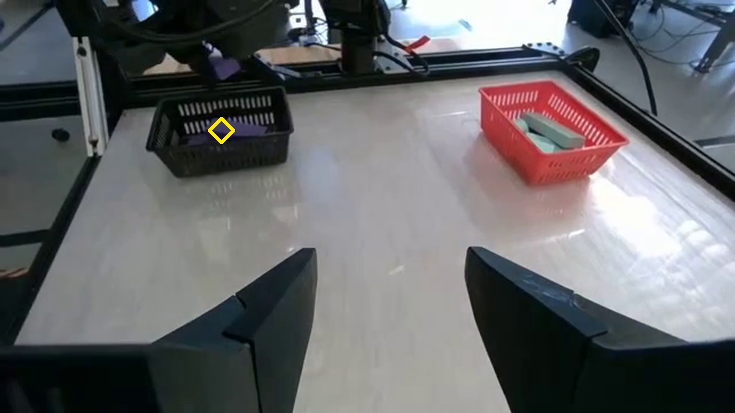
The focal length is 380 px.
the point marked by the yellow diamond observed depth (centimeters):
45
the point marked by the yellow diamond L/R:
left
